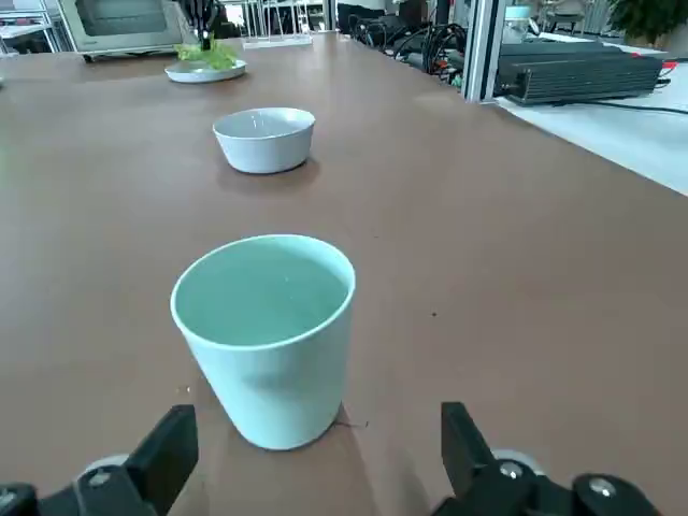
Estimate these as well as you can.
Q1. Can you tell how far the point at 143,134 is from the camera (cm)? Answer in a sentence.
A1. The point at 143,134 appears at a camera distance of 61.7 cm.

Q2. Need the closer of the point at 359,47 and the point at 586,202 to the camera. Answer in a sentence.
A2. Of the two, the point at 359,47 and the point at 586,202, the one nearest the camera is the point at 586,202.

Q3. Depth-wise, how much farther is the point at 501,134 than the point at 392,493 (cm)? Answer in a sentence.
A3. The point at 501,134 is more remote from the camera than the point at 392,493 by 38.4 cm.

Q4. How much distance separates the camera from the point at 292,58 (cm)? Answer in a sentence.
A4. The point at 292,58 lies at roughly 113.1 cm from the camera.

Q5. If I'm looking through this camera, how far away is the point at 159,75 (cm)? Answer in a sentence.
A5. In camera coordinates, the point at 159,75 has a depth of 99.1 cm.

